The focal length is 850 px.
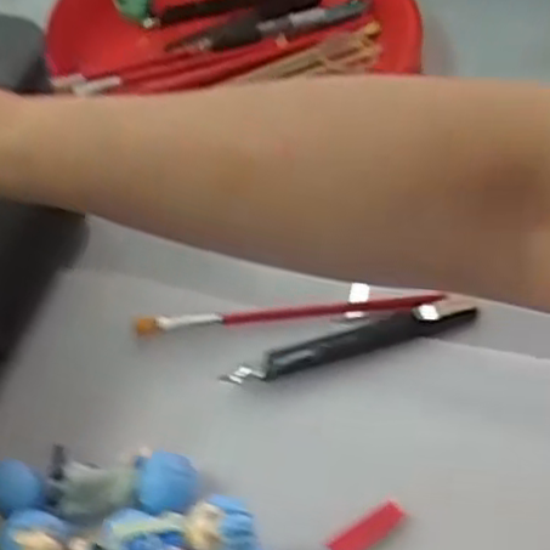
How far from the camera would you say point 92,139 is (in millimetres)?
311

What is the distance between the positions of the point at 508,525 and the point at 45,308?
0.258 metres

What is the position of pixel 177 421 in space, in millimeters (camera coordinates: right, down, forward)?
(-48, 72, 413)

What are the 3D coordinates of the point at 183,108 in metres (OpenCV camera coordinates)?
(-0.032, -0.059, 0.309)

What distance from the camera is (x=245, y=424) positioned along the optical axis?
1.344 ft

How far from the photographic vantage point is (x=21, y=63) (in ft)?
1.422

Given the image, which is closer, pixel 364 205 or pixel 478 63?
pixel 364 205

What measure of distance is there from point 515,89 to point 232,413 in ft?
0.681

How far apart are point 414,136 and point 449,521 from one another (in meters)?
0.182

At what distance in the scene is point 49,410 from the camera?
0.414 metres

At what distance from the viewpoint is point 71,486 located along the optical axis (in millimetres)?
363

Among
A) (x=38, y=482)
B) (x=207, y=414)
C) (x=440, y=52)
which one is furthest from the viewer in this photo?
(x=440, y=52)

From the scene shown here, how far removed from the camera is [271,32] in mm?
643

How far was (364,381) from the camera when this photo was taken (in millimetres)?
416

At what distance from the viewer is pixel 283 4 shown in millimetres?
697

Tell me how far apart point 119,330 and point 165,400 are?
0.052 m

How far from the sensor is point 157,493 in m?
0.361

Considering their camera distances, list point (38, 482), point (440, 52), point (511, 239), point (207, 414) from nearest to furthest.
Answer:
point (511, 239), point (38, 482), point (207, 414), point (440, 52)

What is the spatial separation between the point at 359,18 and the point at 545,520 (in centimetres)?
41.4

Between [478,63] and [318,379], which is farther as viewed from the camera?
[478,63]

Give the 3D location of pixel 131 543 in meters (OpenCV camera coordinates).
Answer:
(-0.055, 0.103, 0.317)

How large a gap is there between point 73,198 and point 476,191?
0.150 metres

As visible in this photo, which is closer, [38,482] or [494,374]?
[38,482]
